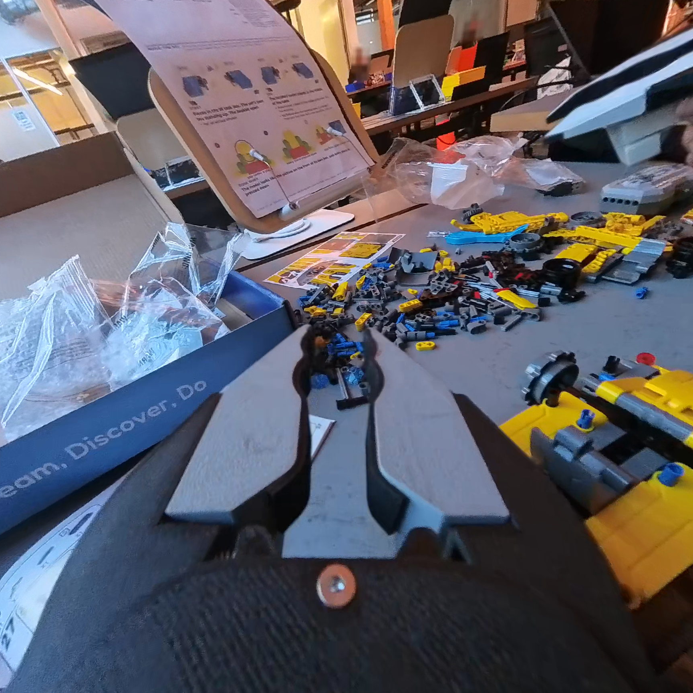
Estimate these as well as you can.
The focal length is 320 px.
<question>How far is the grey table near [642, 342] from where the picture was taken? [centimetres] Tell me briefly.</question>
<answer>From where the picture was taken, the grey table near [642, 342] is about 23.7 cm away.</answer>
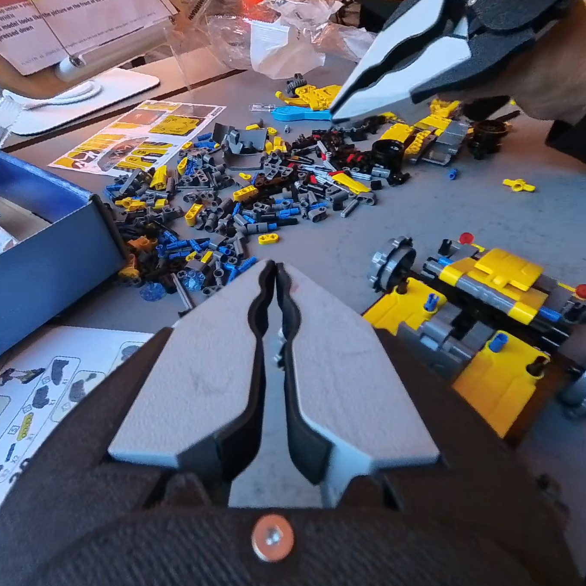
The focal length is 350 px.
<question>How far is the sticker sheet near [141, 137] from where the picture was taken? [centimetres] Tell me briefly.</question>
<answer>From where the picture was taken, the sticker sheet near [141, 137] is about 40.7 cm away.</answer>
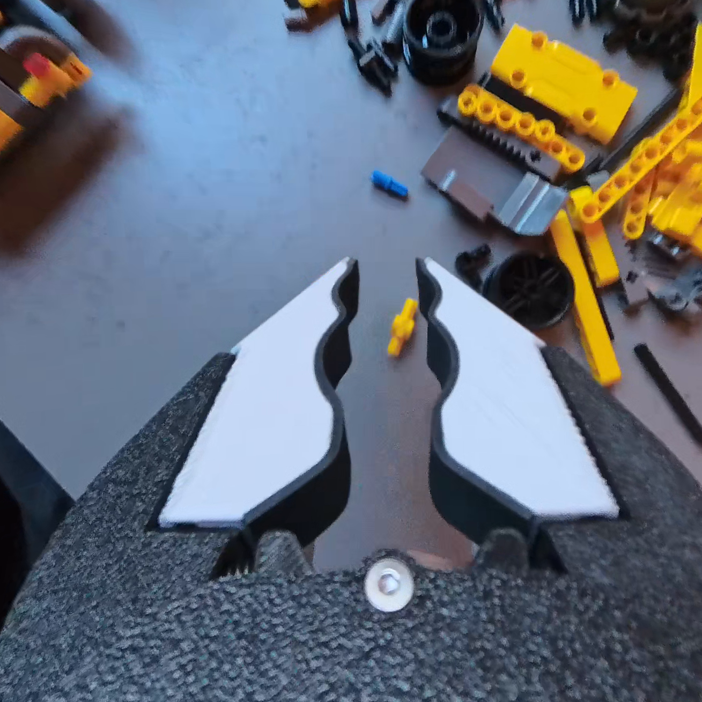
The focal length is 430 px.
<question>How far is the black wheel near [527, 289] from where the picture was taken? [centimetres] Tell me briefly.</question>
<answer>From where the picture was taken, the black wheel near [527, 289] is about 15.5 cm away.</answer>
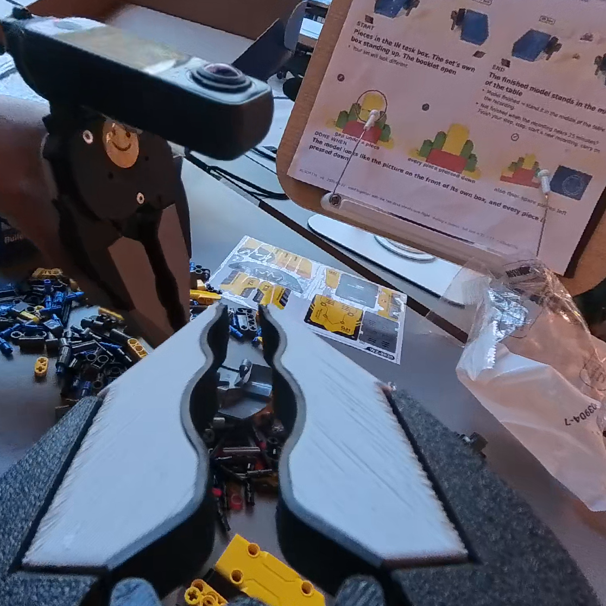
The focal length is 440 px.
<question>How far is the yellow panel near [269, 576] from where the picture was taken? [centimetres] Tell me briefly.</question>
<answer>From where the picture was taken, the yellow panel near [269, 576] is about 20.4 cm away.</answer>
